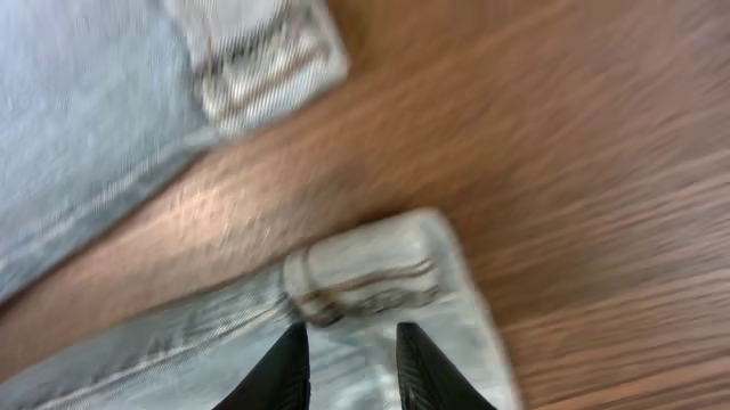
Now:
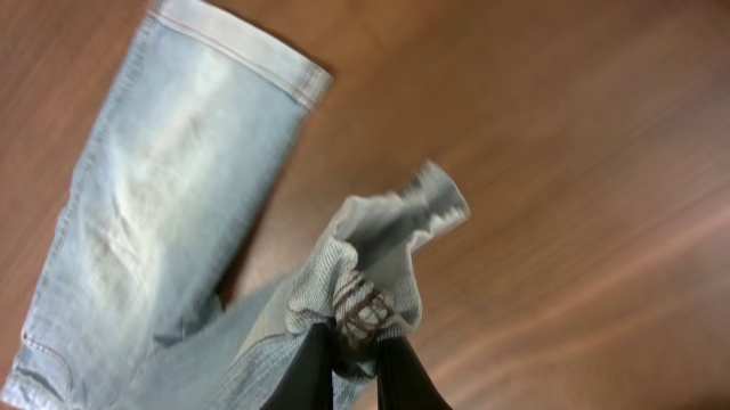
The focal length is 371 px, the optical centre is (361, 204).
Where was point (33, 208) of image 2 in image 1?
out of view
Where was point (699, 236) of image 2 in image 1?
out of view
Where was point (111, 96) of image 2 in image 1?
out of view
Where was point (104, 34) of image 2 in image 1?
out of view
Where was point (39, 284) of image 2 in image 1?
out of view
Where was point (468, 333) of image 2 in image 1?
out of view
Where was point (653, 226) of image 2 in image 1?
out of view
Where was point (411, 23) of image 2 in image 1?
out of view
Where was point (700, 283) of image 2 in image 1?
out of view
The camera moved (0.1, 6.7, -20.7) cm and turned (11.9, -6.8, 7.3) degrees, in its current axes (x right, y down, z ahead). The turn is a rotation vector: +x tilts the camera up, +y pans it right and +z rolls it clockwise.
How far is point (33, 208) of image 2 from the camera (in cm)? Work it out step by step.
Match in image 1: out of view, so can't triangulate
Estimated depth: about 43.7 cm
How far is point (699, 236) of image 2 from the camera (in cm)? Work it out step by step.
Match in image 1: out of view, so can't triangulate
Estimated depth: about 24.0 cm
